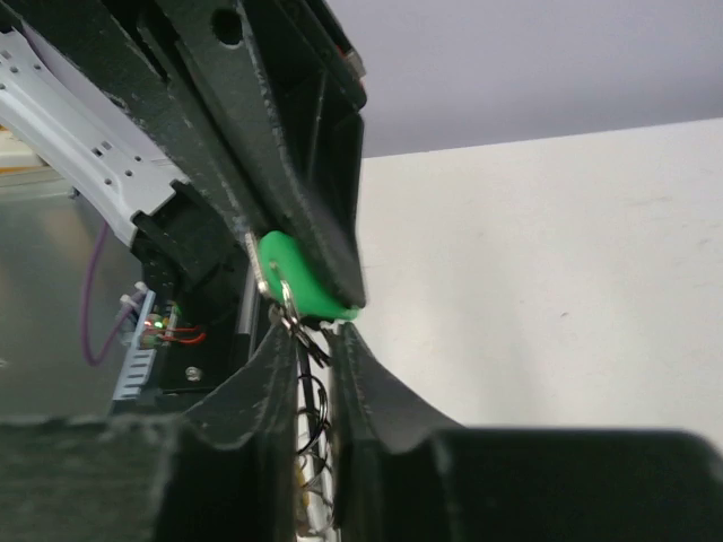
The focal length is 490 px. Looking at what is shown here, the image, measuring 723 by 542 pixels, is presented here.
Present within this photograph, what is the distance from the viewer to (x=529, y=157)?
65.4 cm

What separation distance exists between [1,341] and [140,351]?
182mm

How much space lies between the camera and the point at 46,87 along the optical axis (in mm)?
378

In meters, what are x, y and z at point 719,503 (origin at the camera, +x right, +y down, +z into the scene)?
(0.022, 0.014, 0.031)

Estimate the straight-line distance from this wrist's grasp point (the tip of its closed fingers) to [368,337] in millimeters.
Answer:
337

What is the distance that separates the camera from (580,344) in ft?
1.502

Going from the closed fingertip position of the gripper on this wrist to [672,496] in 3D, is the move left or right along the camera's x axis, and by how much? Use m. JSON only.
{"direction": "right", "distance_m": 0.033}

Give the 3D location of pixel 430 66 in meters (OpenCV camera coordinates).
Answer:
(0.091, -0.275, 0.664)

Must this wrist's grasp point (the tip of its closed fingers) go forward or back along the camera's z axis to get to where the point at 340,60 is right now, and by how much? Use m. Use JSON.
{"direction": "forward", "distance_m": 0.019}

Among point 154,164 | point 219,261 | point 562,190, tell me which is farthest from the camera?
point 562,190

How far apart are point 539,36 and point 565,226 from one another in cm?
26.2

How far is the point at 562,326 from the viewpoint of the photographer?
47.2 centimetres

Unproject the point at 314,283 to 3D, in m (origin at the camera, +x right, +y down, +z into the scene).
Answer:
(-0.013, 0.004, 0.136)

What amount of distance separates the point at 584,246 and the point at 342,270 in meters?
0.470

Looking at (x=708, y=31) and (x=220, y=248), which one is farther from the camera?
(x=708, y=31)

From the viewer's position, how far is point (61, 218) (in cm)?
67.0

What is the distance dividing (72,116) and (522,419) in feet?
1.477

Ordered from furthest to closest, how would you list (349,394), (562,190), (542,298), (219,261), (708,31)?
(708,31)
(562,190)
(542,298)
(219,261)
(349,394)

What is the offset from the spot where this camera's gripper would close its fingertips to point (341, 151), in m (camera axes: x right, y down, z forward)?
(0.007, -0.060, 0.017)

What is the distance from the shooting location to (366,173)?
0.664 meters

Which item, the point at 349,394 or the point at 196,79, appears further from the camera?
the point at 196,79

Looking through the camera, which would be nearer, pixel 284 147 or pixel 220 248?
pixel 284 147

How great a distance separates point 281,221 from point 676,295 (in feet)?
1.569

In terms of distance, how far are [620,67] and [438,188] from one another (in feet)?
0.992

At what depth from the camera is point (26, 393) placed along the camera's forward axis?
470mm

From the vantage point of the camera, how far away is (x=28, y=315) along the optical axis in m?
0.545

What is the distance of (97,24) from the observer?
0.124 metres
